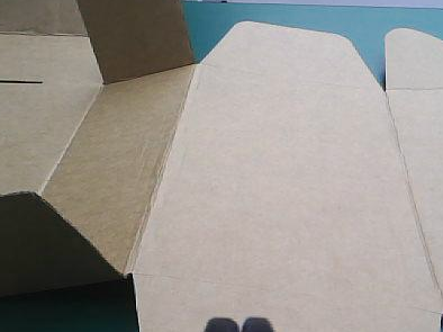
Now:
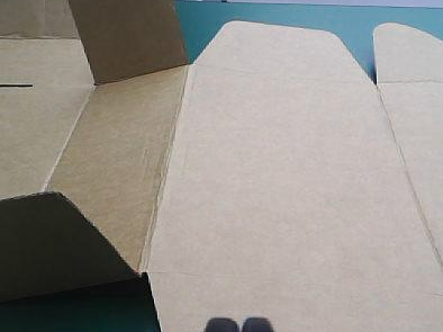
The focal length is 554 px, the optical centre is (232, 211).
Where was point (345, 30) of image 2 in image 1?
[361, 34]
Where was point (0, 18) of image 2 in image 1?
[14, 14]
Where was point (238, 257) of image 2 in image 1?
[228, 263]
